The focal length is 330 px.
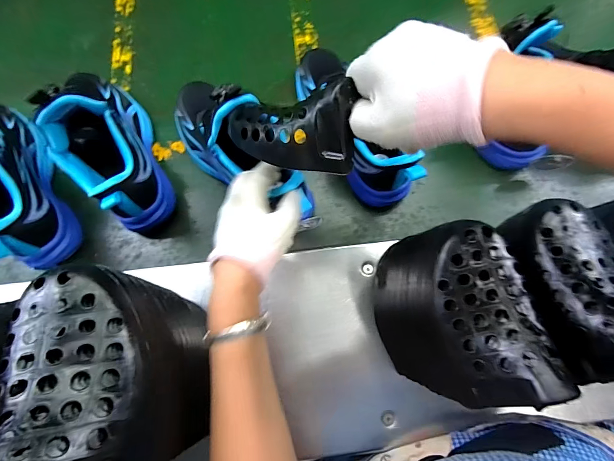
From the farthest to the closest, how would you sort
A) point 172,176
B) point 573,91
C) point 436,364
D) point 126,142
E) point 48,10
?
point 48,10
point 172,176
point 126,142
point 436,364
point 573,91

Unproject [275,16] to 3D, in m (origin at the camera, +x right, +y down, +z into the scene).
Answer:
(-0.053, -0.364, 0.559)

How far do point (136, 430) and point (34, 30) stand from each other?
659 mm

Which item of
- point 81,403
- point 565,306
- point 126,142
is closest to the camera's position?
point 81,403

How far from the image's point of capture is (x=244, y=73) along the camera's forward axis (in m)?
0.53

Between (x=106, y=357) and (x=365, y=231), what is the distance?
0.33 metres

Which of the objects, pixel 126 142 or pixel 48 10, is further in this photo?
pixel 48 10

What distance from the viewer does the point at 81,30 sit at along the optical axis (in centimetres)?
54.5

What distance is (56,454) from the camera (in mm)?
176

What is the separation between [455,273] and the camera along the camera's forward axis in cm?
26.9

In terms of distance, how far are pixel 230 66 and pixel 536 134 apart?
0.49m

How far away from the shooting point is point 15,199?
0.38m

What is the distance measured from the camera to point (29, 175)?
41.1 centimetres

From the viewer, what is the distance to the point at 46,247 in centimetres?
40.5

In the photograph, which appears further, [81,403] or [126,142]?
[126,142]

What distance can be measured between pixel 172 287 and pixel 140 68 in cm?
36.8

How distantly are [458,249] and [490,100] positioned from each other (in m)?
0.13

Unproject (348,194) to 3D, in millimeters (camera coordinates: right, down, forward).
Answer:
(59, -52, 473)

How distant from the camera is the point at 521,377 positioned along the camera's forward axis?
0.761ft

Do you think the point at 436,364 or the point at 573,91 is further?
the point at 436,364

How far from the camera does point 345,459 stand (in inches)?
16.09

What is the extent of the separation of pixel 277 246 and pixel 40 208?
319 millimetres

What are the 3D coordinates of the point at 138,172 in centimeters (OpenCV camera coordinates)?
(-19.9, -6.9, 38.8)
